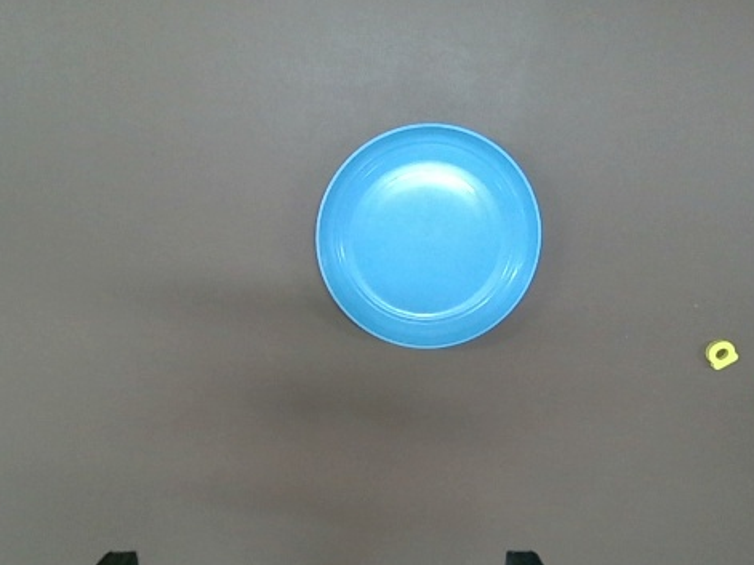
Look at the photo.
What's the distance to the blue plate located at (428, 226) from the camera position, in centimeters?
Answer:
The camera sees the blue plate located at (428, 226) at a depth of 56cm.
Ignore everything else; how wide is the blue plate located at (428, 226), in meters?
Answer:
From the image, the width of the blue plate located at (428, 226) is estimated at 0.20m.
